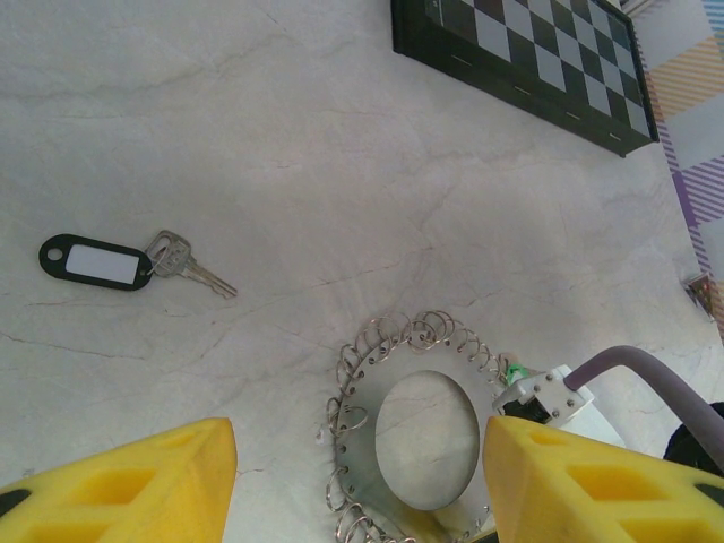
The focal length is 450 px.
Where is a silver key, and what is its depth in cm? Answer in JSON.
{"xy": [170, 251], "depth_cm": 23.7}
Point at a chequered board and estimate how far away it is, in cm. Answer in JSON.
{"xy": [567, 42], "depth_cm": 45.8}
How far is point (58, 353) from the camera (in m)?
0.20
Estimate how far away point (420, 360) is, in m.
0.31
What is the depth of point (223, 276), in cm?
24.9
